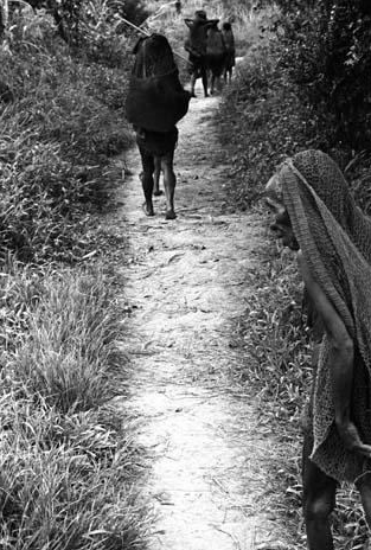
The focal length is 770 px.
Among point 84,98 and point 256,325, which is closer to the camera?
point 256,325

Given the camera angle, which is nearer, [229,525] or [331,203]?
[331,203]

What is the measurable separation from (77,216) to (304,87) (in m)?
2.61

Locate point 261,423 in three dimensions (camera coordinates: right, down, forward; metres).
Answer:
(0.44, 0.87, 4.47)

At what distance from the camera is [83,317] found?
522 cm

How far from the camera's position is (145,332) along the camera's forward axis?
564 cm

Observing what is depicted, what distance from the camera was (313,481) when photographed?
2749 millimetres

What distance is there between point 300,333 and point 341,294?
9.21 feet

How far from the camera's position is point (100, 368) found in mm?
4759

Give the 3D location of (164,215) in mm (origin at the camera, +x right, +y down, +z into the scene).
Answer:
(-226, -635, 8152)

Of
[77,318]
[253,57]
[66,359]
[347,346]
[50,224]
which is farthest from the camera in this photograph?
[253,57]

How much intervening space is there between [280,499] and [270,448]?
17.6 inches

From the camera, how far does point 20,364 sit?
14.8ft

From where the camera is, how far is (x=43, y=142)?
862cm

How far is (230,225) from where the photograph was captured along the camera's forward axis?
303 inches

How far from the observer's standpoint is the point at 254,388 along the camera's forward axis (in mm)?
4863

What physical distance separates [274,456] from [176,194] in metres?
5.27

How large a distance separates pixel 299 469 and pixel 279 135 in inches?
235

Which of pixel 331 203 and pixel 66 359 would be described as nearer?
pixel 331 203

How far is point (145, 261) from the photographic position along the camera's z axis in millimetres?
6942

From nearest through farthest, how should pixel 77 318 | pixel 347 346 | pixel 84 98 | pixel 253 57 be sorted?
pixel 347 346 → pixel 77 318 → pixel 84 98 → pixel 253 57

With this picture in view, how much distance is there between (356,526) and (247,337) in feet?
6.85

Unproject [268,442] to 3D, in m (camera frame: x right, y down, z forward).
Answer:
(0.47, 0.94, 4.28)
